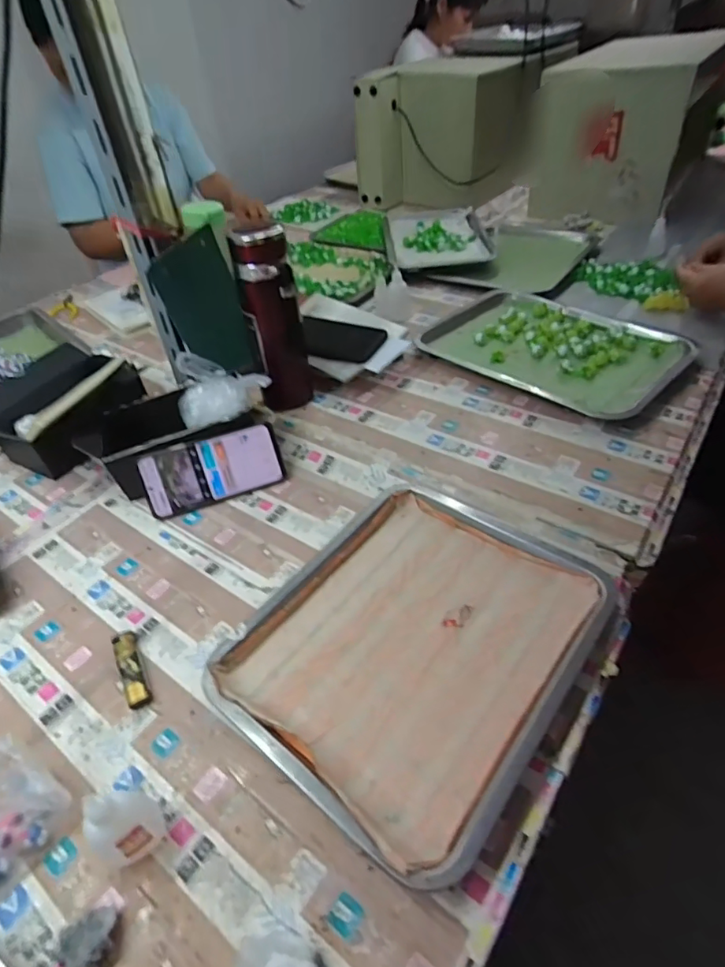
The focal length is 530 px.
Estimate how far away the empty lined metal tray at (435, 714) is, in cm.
48.2
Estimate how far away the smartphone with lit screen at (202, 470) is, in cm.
64.4
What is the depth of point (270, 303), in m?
0.64
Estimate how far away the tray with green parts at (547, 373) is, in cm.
78.2
